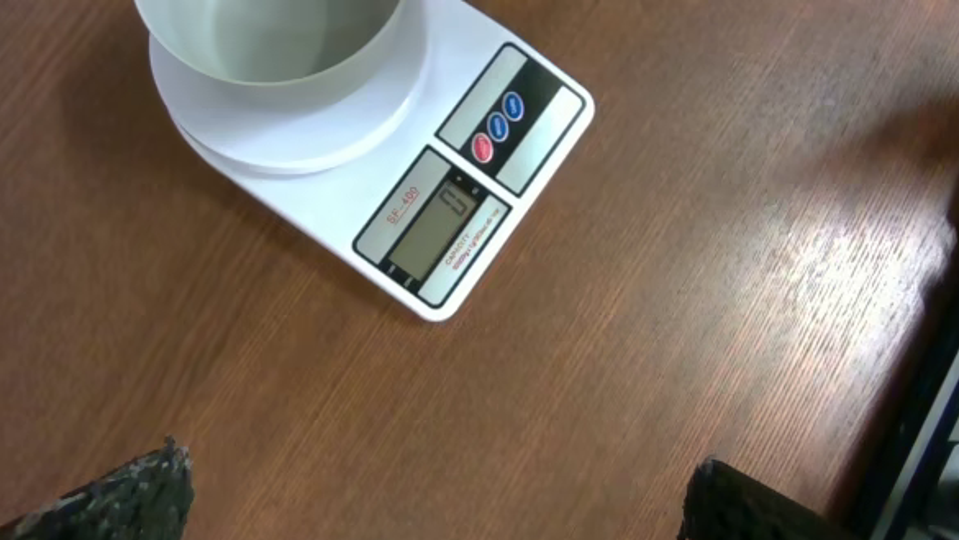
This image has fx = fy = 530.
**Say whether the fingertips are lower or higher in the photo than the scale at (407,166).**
lower

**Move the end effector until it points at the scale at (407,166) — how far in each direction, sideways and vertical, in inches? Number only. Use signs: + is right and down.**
(-0.8, -0.4)

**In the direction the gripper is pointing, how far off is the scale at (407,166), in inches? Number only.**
8.2

